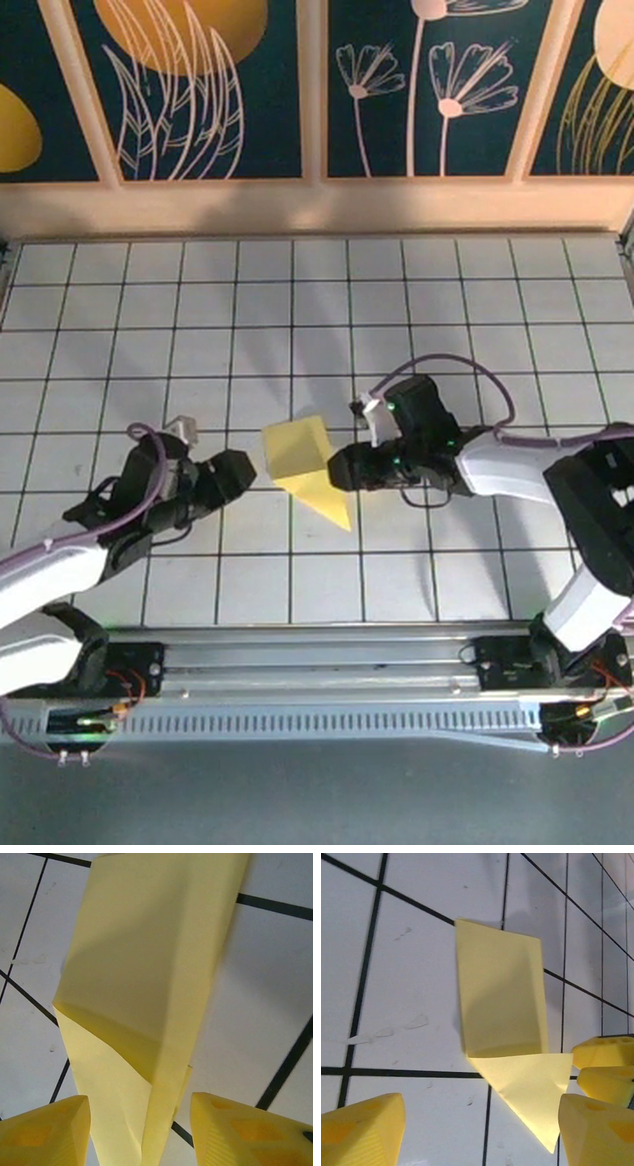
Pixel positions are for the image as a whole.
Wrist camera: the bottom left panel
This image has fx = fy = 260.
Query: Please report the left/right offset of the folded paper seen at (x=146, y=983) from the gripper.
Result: Right by 0.5 cm
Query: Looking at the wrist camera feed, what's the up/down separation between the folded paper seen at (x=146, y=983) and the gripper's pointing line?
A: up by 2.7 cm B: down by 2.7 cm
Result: A
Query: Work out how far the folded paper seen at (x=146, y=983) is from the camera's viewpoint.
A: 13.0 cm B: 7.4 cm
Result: A
